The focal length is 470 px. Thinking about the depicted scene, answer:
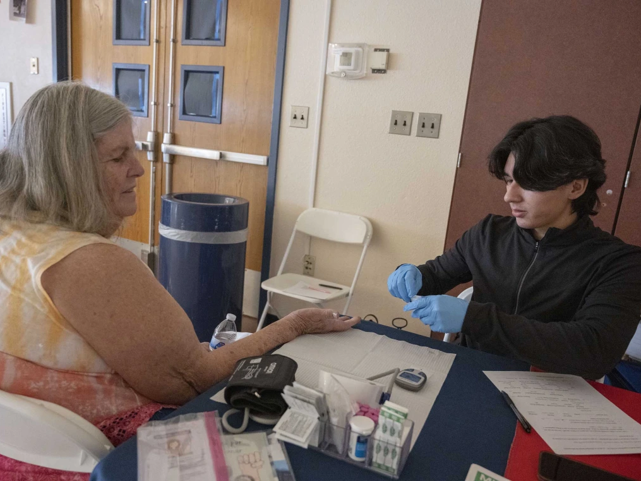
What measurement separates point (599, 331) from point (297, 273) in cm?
205

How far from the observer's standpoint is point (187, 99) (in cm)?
327

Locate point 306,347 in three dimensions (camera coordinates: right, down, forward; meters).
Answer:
(-0.03, 0.25, 1.13)

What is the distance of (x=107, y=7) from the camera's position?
348 cm

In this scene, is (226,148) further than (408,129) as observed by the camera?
Yes

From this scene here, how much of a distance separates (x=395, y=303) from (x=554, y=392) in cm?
167

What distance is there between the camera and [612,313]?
117 cm

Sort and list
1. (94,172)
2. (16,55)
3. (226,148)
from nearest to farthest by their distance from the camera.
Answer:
(94,172) < (226,148) < (16,55)

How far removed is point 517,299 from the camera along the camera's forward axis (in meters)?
1.45

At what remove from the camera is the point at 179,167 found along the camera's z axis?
3.42 meters

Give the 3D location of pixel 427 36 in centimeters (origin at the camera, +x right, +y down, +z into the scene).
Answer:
(55, -104, 243)

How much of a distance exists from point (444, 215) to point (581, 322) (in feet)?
4.57

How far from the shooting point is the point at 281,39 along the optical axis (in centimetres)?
280

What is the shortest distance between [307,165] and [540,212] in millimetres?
1706

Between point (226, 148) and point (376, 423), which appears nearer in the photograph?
point (376, 423)

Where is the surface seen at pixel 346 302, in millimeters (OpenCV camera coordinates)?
(155, 370, 2838)

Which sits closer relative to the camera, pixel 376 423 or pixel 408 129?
pixel 376 423

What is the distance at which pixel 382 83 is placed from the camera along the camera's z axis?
2.58 m

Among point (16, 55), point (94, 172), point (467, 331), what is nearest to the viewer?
point (94, 172)

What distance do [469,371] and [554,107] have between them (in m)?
1.61

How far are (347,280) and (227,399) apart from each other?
204cm

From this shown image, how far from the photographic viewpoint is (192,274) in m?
2.57

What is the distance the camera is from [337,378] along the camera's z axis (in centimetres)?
82
